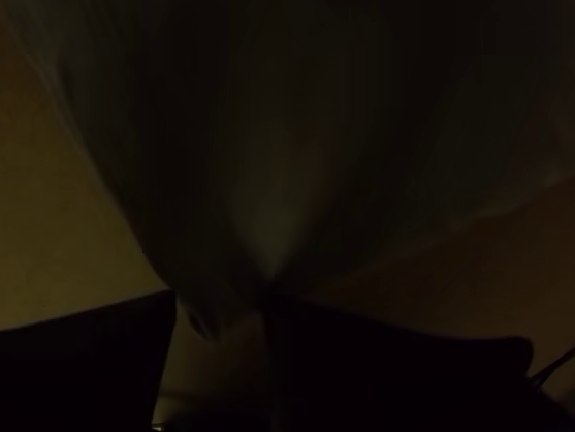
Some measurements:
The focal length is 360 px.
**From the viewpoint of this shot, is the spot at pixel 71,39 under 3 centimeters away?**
No

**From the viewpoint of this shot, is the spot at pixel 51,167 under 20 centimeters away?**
Yes

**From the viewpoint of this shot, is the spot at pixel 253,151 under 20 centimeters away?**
Yes

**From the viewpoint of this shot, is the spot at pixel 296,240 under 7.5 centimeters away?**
No

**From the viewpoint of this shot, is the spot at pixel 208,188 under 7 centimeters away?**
No

